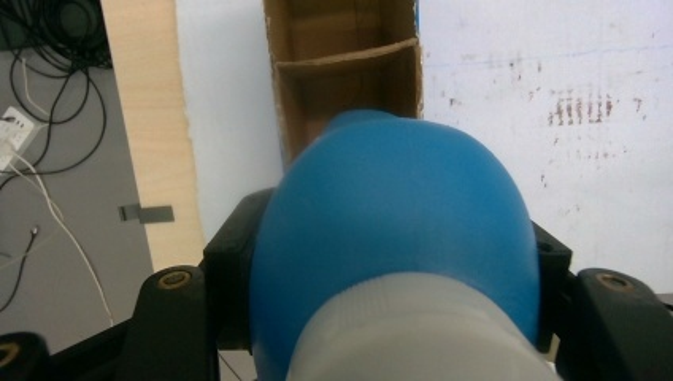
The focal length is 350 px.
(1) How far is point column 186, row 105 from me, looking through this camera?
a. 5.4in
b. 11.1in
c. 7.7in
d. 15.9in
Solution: d
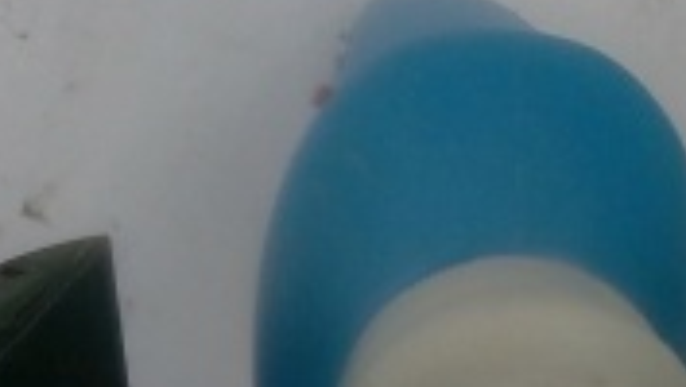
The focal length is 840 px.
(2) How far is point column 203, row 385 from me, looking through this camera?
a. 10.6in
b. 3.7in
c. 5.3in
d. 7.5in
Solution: a
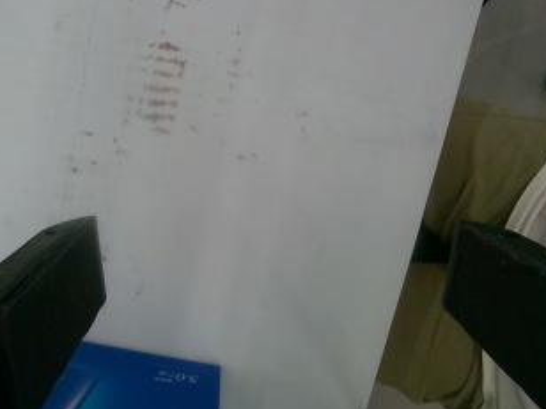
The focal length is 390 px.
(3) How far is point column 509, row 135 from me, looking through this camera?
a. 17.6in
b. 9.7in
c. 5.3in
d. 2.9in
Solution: a
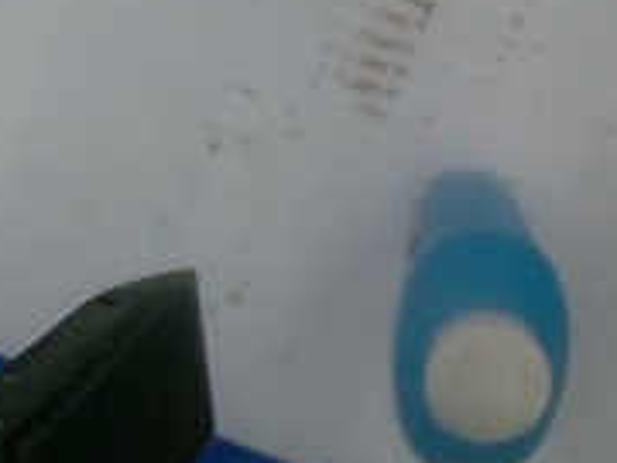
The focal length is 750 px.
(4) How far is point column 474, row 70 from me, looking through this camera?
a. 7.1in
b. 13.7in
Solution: b
